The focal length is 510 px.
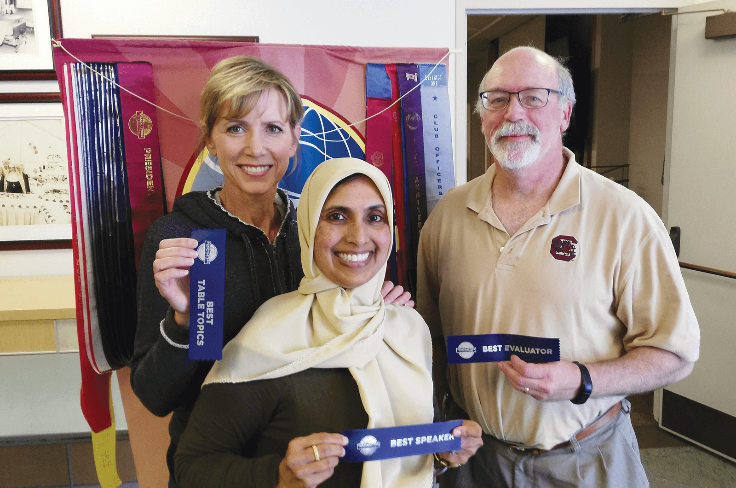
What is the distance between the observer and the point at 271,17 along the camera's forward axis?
2.79 metres

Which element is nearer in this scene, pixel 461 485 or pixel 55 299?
pixel 461 485

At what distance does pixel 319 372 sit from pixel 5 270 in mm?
2582

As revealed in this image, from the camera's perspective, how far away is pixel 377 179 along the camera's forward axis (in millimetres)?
1234

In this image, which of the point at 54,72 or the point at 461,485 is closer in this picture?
the point at 461,485

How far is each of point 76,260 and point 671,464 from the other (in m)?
3.44

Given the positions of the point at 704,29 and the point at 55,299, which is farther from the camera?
the point at 704,29

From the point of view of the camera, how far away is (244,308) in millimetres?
1446

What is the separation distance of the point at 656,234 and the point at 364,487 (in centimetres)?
114

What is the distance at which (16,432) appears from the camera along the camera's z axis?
3.15 m

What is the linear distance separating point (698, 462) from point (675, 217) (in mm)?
1538

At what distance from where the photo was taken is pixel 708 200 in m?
3.10

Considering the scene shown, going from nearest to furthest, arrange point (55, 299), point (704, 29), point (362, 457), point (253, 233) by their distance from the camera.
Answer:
1. point (362, 457)
2. point (253, 233)
3. point (55, 299)
4. point (704, 29)

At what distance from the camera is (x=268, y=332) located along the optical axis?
118cm

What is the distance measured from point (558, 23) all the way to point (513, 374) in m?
5.67

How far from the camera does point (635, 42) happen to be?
521cm

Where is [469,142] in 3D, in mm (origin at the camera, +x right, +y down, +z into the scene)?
(1798, -1806, 8961)

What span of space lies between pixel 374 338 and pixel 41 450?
2.99 meters

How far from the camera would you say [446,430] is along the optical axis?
1.11m

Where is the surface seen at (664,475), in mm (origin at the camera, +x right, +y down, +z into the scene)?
(1752, 1371, 2992)

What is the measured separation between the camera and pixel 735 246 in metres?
2.98

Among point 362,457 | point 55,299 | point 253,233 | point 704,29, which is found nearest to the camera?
point 362,457

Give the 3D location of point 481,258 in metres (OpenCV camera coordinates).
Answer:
(0.38, 0.05, 1.67)
